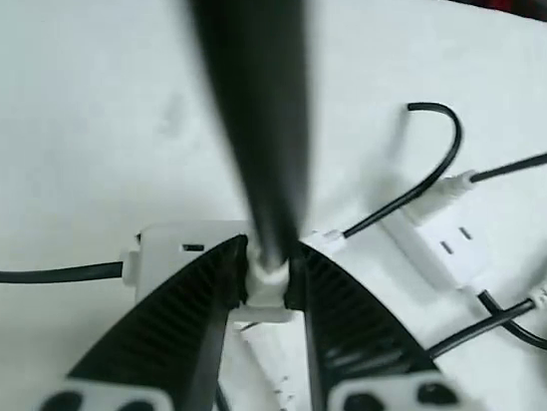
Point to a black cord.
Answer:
(30,275)

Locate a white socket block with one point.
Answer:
[175,253]

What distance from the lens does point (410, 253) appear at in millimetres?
220

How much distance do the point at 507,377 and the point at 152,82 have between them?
23.1 centimetres

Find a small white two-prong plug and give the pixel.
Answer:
[266,292]

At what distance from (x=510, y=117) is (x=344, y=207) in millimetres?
115

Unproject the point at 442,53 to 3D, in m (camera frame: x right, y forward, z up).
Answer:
(0.103, 0.273, 0.092)

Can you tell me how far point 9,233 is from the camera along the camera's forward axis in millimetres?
217

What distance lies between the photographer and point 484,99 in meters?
0.262

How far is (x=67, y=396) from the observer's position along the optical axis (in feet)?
0.249

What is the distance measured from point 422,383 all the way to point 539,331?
6.65 inches

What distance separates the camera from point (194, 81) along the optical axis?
0.255 m

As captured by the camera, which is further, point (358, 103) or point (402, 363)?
point (358, 103)

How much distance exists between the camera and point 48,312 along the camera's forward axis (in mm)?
205

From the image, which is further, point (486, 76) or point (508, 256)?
point (486, 76)

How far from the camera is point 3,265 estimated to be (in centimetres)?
21.1

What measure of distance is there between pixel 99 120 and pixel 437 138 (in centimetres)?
18.5

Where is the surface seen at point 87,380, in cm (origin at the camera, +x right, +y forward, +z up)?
(-3.4, 8.3, -3.1)

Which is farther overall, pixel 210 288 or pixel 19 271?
pixel 19 271

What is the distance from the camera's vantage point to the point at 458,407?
75 mm
